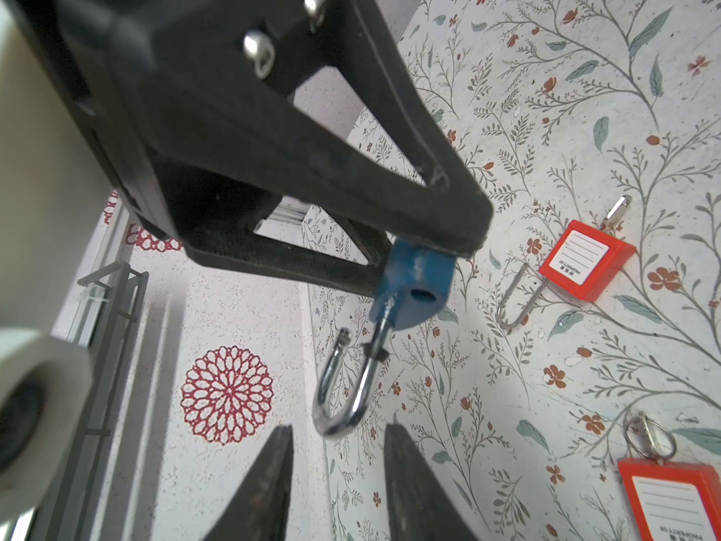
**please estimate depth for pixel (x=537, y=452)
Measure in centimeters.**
26.0

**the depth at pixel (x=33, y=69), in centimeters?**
5.6

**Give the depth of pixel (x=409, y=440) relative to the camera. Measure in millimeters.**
81

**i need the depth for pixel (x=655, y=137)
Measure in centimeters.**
22.8

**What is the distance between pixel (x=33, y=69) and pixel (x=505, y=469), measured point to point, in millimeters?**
357

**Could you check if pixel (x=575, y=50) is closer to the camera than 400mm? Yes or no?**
yes

